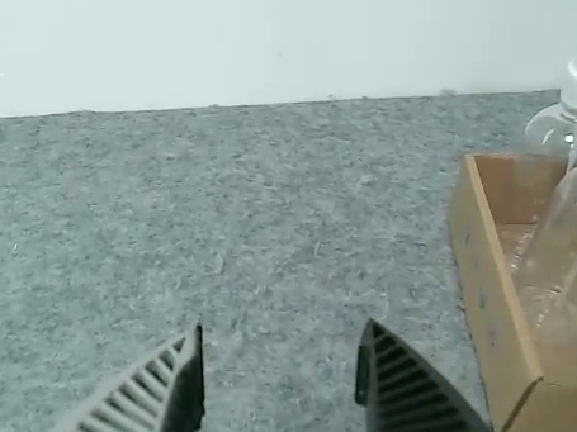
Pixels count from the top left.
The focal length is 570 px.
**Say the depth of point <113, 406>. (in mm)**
approx. 99mm

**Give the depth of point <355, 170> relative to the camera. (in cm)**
approx. 46.0cm

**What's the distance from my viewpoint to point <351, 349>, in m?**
approx. 0.316m

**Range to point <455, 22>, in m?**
approx. 0.524m

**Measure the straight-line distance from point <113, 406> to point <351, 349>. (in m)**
approx. 0.231m

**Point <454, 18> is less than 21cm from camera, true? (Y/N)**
N

